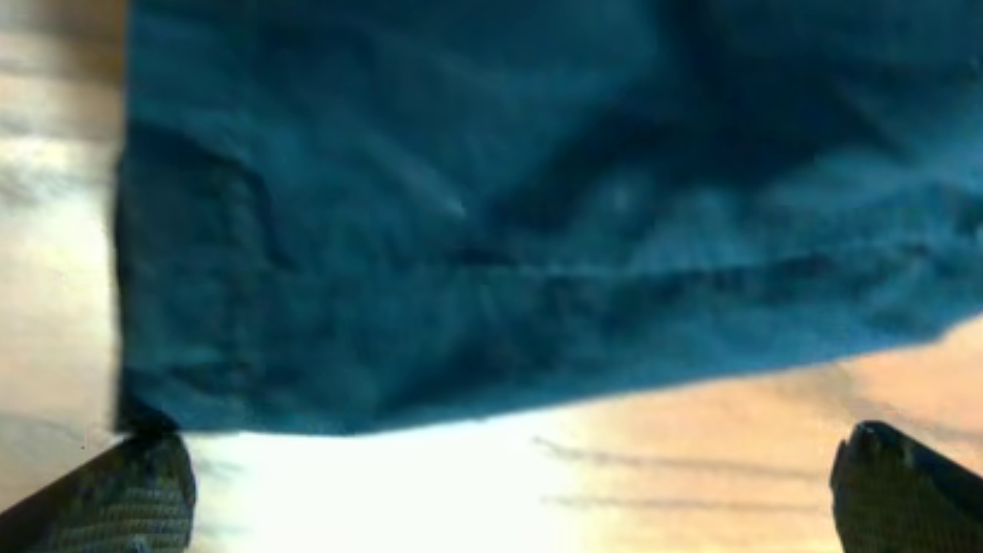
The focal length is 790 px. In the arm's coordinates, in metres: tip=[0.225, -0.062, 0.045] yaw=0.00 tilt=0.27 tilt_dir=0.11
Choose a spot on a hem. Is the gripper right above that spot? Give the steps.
Hem: pixel (460, 310)
Spot straight below the gripper: (428, 244)
Error right in the image ≈ 0.005 m
Error up in the image ≈ -0.015 m
Image right, in the arm's axes = (cos(yaw), sin(yaw)) = (cos(0.00), sin(0.00)) = (1.000, 0.000)
Image up, in the arm's axes = (-sin(yaw), cos(yaw)) = (0.000, 1.000)
Move = error right × image right + error up × image up = 0.005 × (1.000, 0.000) + (-0.015) × (0.000, 1.000) = (0.005, -0.015) m
Target = tip + move = (0.225, -0.062) + (0.005, -0.015) = (0.230, -0.077) m
Length of the move = √(0.005² + (-0.015)²) = 0.016 m
Lined up (within 0.02 m)? 0.016 < 0.02, so yes
